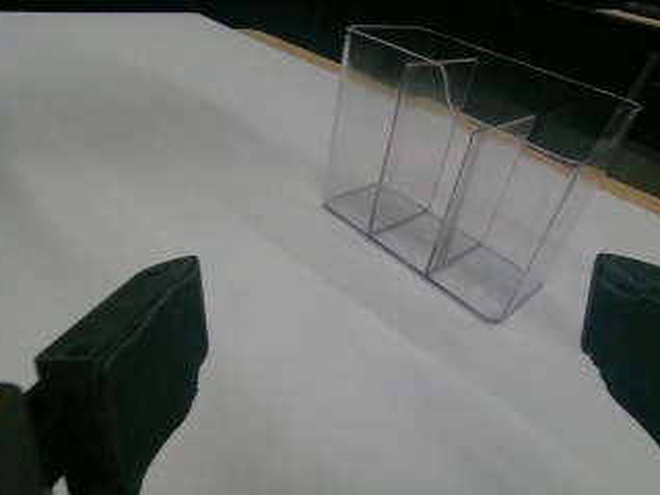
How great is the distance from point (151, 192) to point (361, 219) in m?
0.120

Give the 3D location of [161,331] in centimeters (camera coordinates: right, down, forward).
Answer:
(-2.8, 1.4, 7.6)

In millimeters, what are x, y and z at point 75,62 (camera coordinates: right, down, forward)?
(-224, -163, 407)

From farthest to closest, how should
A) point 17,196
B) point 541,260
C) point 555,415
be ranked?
point 17,196 → point 541,260 → point 555,415

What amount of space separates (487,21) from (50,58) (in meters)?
1.537

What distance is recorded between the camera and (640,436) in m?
0.170

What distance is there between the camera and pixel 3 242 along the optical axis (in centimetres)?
21.0

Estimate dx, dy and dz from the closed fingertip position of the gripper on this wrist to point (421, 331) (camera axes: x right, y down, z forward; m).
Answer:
(0.026, 0.031, 0.090)

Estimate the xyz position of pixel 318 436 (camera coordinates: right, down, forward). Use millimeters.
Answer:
(-4, 65, 154)

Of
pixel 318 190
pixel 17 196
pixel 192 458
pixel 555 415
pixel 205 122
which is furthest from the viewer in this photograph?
pixel 205 122

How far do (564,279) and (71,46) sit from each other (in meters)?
0.477

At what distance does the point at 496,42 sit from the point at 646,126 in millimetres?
590

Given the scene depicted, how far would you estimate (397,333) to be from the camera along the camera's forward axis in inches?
7.83

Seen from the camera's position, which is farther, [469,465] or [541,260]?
[541,260]

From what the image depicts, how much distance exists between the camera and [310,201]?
0.280 meters

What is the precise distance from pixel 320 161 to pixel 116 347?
0.898 feet

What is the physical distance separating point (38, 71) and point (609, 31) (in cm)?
112.2

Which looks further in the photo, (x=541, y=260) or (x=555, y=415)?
(x=541, y=260)

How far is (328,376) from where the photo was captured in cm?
17.5

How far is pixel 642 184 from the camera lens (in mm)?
1456

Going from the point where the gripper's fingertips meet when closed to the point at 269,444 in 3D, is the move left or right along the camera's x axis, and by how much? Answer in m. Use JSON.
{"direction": "left", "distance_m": 0.035}

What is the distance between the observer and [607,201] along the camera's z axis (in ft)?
1.141

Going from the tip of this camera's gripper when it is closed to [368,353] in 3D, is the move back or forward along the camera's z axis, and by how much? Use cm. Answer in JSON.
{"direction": "forward", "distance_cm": 7.5}

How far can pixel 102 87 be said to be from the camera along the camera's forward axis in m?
0.373

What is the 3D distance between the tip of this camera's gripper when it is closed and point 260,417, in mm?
80

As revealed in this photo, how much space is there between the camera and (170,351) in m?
0.079

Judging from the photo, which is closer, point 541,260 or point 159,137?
point 541,260
